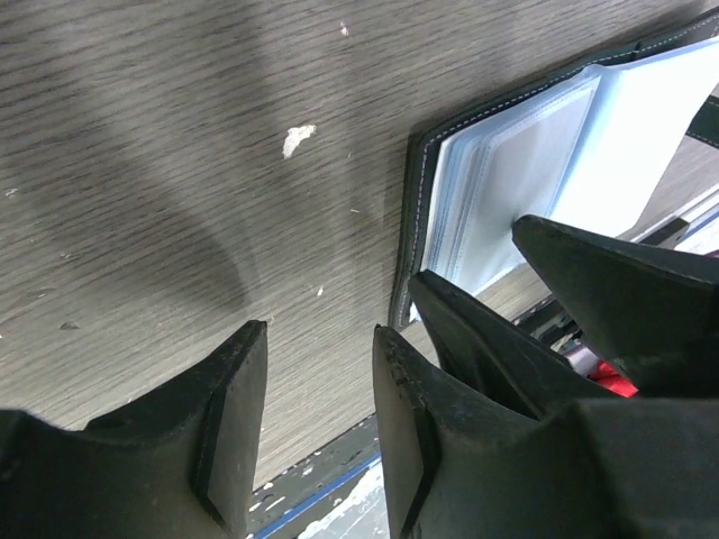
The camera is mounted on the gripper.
1. I'd like to know which is nearer the camera: point (110, 308) or point (81, 24).
point (81, 24)
2. Point (348, 25) — depth? Write numbers in words.
eleven centimetres
3. Distance of point (81, 24) relative to point (412, 135)? Write numbers in words.
nine centimetres
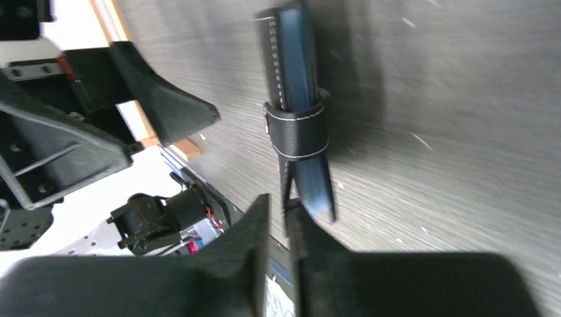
4. I'd like to know which is nearer the camera: point (354, 192) or point (105, 59).
point (354, 192)
5. Point (109, 146) — depth? Write numbers in words.
eighteen centimetres
6. Distance of point (183, 114) relative to point (166, 201)? Write numbers in words.
thirty-three centimetres
